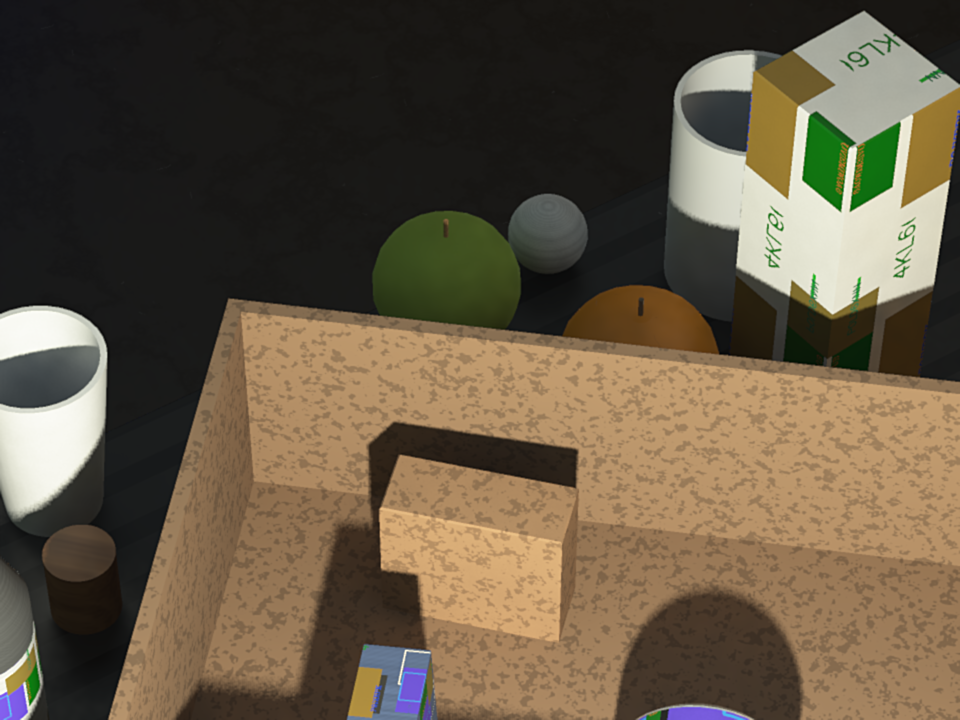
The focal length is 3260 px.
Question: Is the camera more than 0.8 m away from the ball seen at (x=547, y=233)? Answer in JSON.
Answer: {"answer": true}

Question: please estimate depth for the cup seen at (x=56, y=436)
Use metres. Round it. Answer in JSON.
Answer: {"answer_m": 1.5}

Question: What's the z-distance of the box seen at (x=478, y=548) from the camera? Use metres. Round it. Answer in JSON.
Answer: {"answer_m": 1.4}

